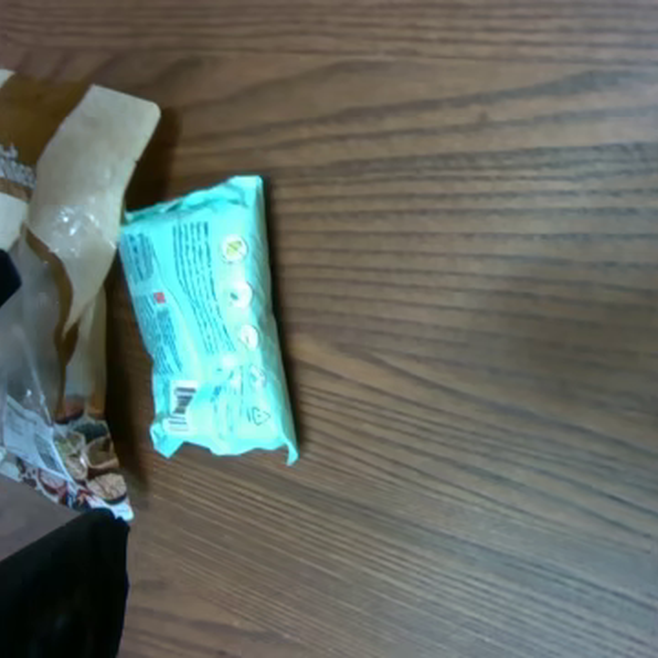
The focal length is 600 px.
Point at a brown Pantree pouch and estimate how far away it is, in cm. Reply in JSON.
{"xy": [48, 143], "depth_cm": 26.7}
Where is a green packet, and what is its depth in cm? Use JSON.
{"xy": [194, 254], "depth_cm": 25.5}
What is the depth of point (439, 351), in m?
0.246
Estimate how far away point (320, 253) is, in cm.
26.1
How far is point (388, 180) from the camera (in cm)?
24.3
